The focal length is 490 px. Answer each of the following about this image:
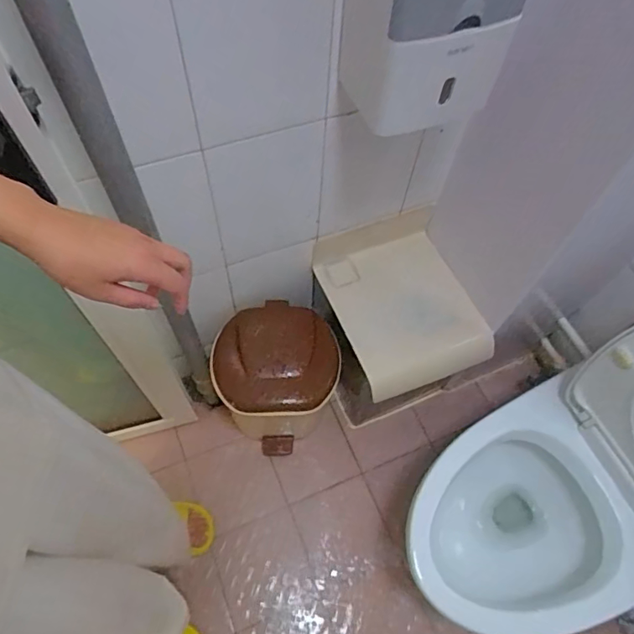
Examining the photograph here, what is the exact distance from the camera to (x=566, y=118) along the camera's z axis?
72.6 centimetres

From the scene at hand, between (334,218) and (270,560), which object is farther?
(270,560)

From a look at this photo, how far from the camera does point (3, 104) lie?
1.404 feet

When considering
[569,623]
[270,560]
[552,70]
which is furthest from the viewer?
[270,560]

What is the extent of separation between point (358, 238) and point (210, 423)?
0.593 meters

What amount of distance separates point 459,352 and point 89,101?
2.647 ft

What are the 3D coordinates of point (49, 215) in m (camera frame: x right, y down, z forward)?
(-0.202, -0.077, 0.369)

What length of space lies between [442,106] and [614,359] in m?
0.527

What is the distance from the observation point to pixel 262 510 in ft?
3.803

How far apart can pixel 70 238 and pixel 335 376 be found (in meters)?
0.719

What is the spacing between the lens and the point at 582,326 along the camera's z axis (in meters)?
1.177

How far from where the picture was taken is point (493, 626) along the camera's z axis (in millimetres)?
775

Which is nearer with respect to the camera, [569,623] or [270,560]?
[569,623]

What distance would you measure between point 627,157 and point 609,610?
2.378ft

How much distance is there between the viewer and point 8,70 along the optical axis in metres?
0.416

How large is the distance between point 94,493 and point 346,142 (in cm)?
65.1

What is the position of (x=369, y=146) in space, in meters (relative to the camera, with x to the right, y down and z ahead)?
(0.089, -0.290, 0.829)

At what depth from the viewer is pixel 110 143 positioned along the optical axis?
20.87 inches

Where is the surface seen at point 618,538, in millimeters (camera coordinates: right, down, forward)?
(520, 382, 840)

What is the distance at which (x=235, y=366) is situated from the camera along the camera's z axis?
99.3 cm

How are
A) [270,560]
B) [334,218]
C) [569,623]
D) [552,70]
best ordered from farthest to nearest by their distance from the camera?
[270,560] > [334,218] > [569,623] > [552,70]

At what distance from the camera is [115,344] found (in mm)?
817

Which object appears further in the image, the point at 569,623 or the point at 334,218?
the point at 334,218
